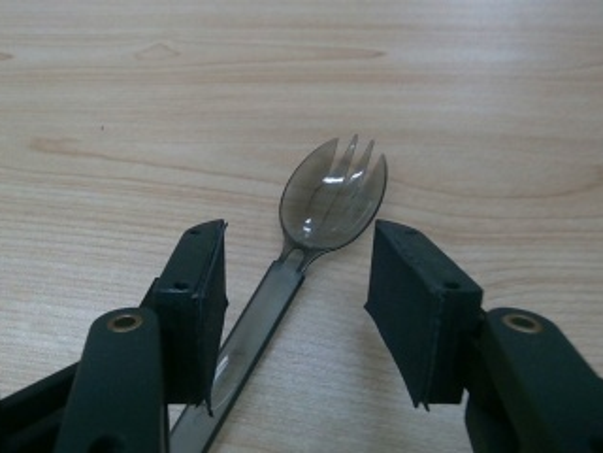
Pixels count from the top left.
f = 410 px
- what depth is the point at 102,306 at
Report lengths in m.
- 0.12 metres.
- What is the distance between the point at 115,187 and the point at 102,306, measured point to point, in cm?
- 5 centimetres.
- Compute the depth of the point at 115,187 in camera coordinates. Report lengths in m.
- 0.15 metres.
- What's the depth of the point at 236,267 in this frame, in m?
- 0.13 metres.
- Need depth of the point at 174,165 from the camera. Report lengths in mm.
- 152 millimetres.
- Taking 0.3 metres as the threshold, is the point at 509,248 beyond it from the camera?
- No.
